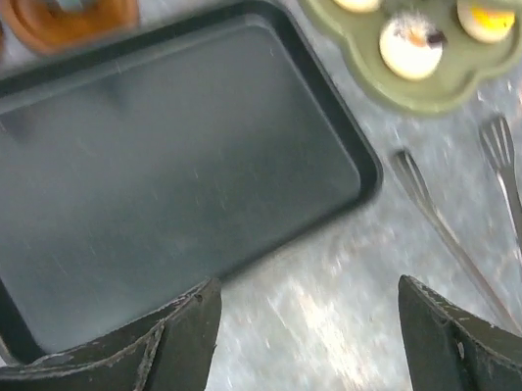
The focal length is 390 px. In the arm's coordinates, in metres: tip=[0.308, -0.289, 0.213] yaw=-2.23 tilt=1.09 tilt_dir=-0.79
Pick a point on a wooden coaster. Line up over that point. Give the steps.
Wooden coaster: at (49, 29)
Where the gripper would land: (254, 304)
Offset right in the image ≈ -0.186 m
Offset up in the image ≈ 0.233 m
Image right, in the arm's axes = (cos(yaw), sin(yaw)) = (cos(-2.23), sin(-2.23)) = (-0.612, -0.790)
Image up, in the arm's axes = (-sin(yaw), cos(yaw)) = (0.790, -0.612)
Move = offset right × image right + offset up × image up = -0.186 × (-0.612, -0.790) + 0.233 × (0.790, -0.612) = (0.298, 0.004) m
Target = tip + move = (0.308, -0.289) + (0.298, 0.004) = (0.606, -0.285) m
Length of the move = √(0.298² + 0.004²) = 0.298 m
Already lined up (within 0.02 m)? 0.298 ≥ 0.02, so no
